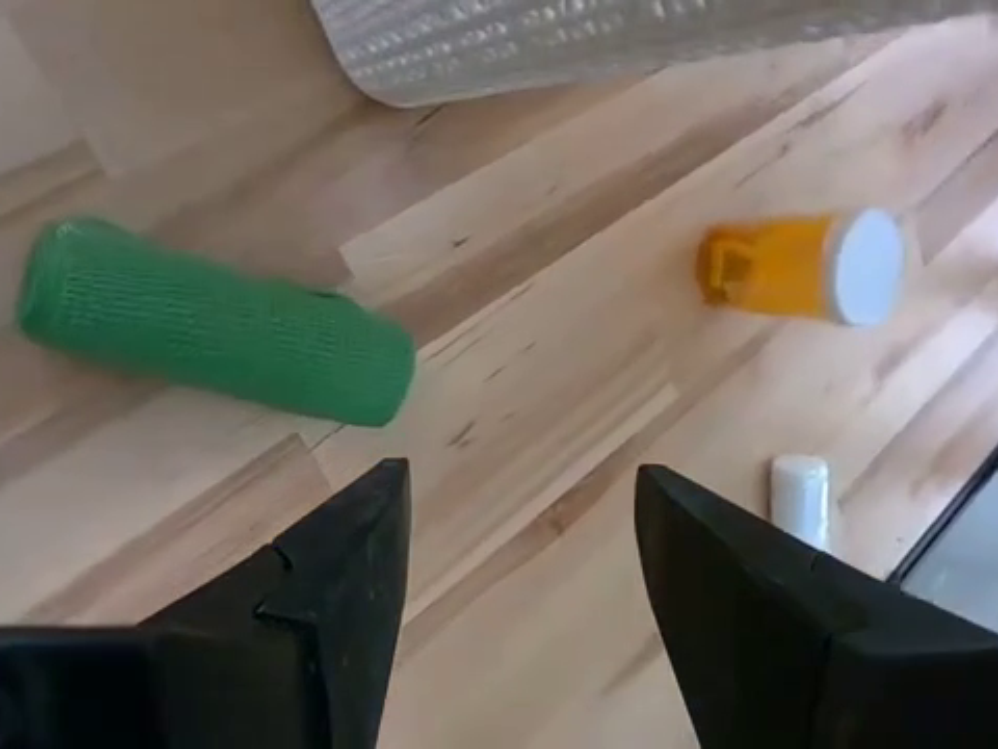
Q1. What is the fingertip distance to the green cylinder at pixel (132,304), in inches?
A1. Looks like 4.4 in.

